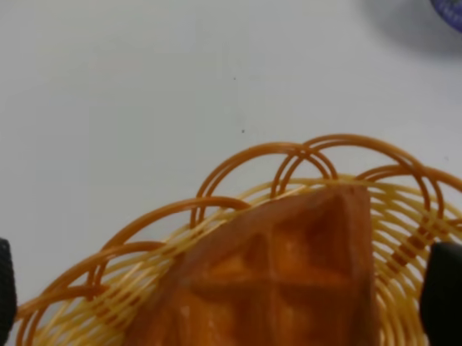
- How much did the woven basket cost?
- The photo doesn't show what the basket cost.
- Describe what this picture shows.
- A brown waffle-like piece sits in a woven yellow and orange-brown basket on a white surface, with dark shapes at the left and right edges and part of a blue object in the top right corner.
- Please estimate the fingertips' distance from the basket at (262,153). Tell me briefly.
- approx 11.6 centimeters
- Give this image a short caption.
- Waffle-like piece in a woven basket
